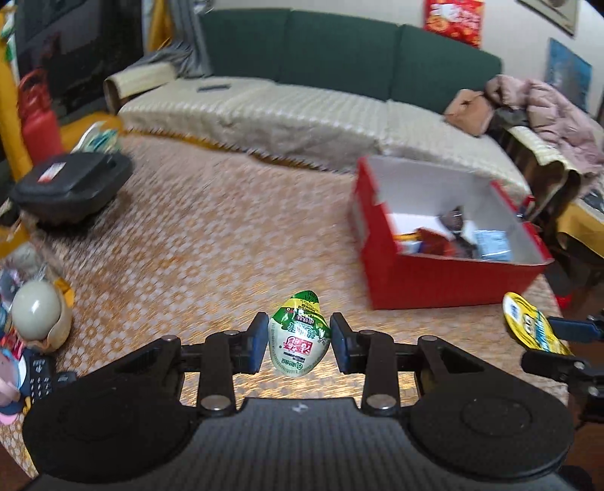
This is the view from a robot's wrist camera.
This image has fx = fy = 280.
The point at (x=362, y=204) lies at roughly 40.7 cm from the camera.
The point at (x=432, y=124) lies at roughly 109.9 cm from the camera.
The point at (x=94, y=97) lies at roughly 127.9 cm from the camera.
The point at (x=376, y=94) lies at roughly 132.1 cm from the camera.
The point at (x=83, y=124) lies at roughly 93.5 cm from the camera.
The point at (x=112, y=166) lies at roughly 39.1 cm from the camera.
